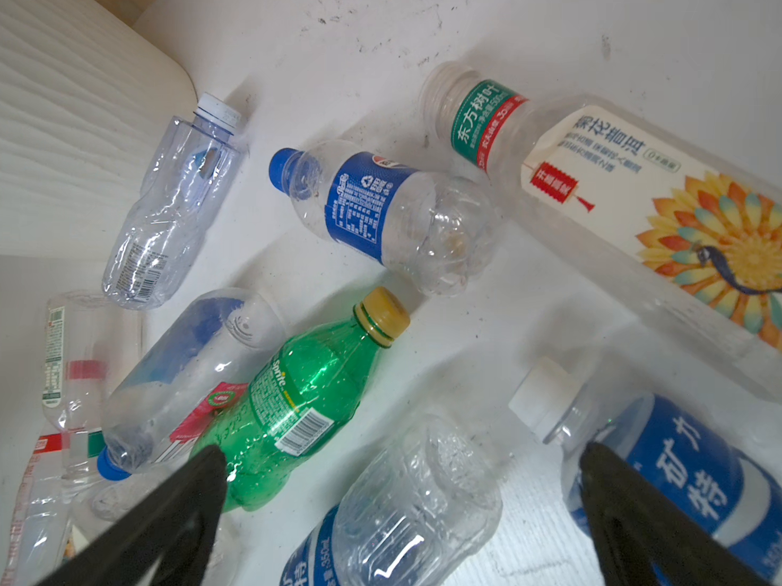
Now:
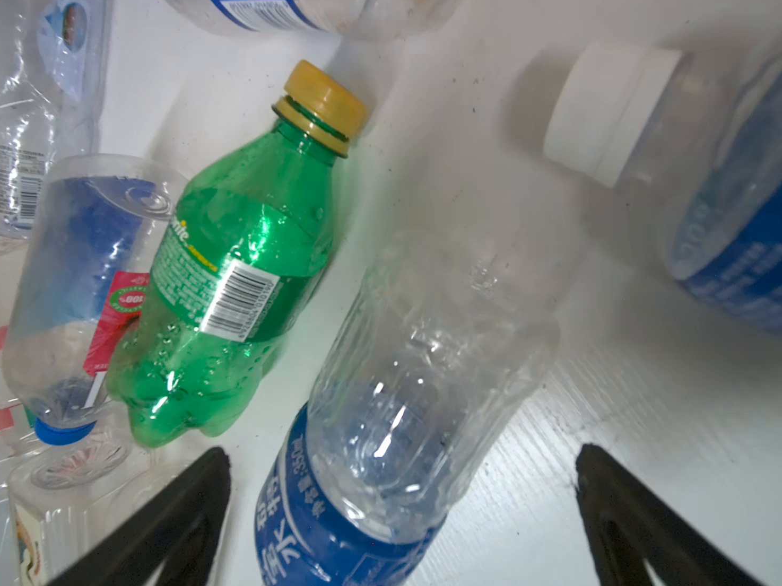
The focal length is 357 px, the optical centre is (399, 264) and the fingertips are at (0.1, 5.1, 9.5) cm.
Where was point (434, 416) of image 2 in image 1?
[418, 555]
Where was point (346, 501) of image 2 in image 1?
out of view
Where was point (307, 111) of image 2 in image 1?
[372, 321]
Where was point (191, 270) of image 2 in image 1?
[282, 407]
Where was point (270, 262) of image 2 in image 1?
[331, 411]
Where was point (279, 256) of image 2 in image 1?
[337, 408]
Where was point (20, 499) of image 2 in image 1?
[77, 522]
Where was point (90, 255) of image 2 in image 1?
[203, 361]
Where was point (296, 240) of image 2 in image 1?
[348, 397]
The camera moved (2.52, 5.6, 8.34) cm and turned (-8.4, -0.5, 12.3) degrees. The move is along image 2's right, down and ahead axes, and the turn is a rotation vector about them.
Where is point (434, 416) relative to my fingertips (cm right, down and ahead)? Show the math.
In image 1: (418, 555)
Lens distortion: small, but non-square pixels can throw off triangulation
Depth by eye ≈ 12.2 cm
Right of the camera ≈ 1.2 cm
Down from the camera ≈ 4.9 cm
From the fingertips = (right, down, depth) - fingertips = (1.2, 4.9, 12.2) - (0.1, 5.1, 9.5) = (1.1, -0.2, 2.7) cm
Between the fingers? no
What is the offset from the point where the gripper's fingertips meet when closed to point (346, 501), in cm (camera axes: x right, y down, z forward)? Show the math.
In image 1: out of view, so can't triangulate
Depth by eye ≈ 10.8 cm
Right of the camera ≈ -1.6 cm
Down from the camera ≈ 6.7 cm
From the fingertips = (right, down, depth) - fingertips = (-1.6, 6.7, 10.8) - (0.1, 5.1, 9.5) = (-1.7, 1.6, 1.3) cm
Between the fingers? no
